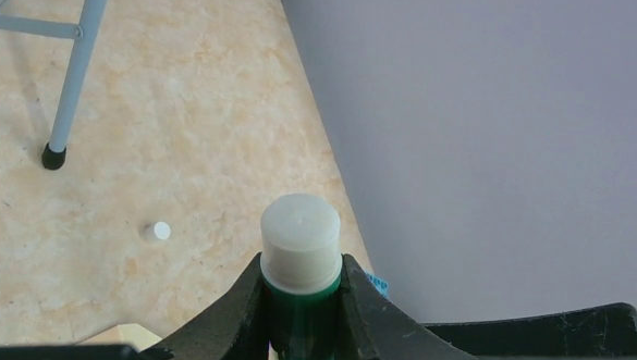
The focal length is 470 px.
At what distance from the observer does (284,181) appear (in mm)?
700

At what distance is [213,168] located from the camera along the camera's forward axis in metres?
0.60

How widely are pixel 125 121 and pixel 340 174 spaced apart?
0.39 metres

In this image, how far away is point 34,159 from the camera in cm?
42.8

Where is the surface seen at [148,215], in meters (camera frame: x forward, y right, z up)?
(0.503, -0.184, -0.039)

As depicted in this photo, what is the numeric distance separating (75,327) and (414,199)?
566 mm

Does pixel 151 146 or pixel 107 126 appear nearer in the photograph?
pixel 107 126

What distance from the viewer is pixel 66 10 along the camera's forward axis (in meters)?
0.51

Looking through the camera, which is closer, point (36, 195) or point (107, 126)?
point (36, 195)

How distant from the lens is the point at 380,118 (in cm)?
83.4

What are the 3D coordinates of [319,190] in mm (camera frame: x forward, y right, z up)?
(758, 1, -18)

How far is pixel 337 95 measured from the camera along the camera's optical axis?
862mm

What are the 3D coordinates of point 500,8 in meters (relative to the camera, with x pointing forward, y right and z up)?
(0.709, 0.267, 0.252)

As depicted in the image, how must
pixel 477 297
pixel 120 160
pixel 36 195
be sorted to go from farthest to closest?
1. pixel 477 297
2. pixel 120 160
3. pixel 36 195

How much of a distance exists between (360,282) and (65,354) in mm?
93

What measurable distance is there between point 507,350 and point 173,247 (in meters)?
0.43

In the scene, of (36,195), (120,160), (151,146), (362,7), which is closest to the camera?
(36,195)

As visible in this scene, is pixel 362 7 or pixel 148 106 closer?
pixel 148 106

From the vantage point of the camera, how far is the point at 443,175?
0.78 m

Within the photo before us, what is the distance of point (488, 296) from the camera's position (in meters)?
0.76

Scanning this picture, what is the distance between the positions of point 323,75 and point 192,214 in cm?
42.5

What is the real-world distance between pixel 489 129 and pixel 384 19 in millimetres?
258

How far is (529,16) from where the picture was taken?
0.69 metres
